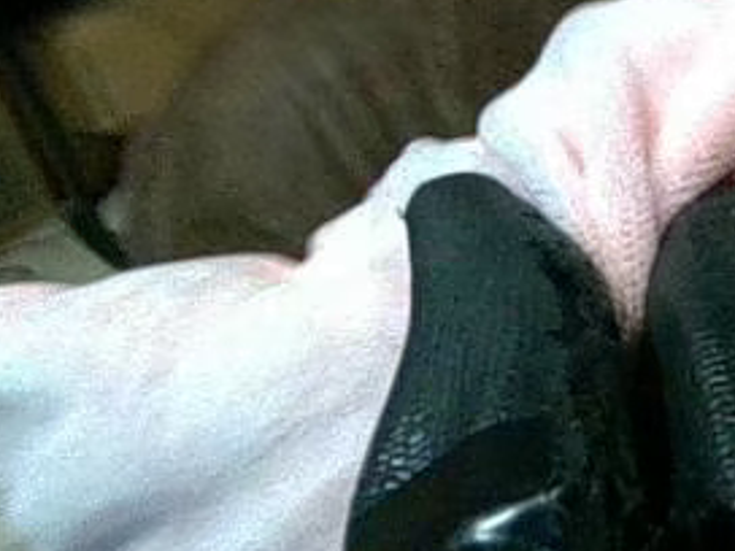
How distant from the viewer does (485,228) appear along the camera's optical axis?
8.1cm

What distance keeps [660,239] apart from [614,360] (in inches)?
0.80

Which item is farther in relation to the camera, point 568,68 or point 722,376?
point 568,68

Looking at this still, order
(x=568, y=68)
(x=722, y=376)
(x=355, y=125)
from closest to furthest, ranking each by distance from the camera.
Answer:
1. (x=722, y=376)
2. (x=568, y=68)
3. (x=355, y=125)

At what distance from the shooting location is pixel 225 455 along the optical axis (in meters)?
0.116

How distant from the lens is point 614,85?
0.101m

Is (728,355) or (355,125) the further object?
(355,125)

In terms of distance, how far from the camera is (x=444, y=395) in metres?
0.069

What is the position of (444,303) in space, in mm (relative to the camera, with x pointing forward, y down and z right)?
(75, 2, 5)

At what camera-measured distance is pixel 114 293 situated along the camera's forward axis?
14.1 centimetres

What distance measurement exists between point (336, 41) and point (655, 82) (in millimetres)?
800

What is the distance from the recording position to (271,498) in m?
0.112

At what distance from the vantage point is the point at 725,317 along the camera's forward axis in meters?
0.071

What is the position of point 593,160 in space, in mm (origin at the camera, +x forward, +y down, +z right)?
(94, -10, 20)

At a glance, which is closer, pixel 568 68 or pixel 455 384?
pixel 455 384

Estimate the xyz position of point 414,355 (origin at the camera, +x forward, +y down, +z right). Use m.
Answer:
(0.074, 0.005, 0.003)

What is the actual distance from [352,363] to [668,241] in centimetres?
3.9

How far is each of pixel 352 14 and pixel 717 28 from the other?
797 millimetres

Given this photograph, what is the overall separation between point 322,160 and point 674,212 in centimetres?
80.7

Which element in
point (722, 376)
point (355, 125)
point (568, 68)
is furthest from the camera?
point (355, 125)

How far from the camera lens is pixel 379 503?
66mm

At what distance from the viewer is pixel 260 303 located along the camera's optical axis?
124 mm
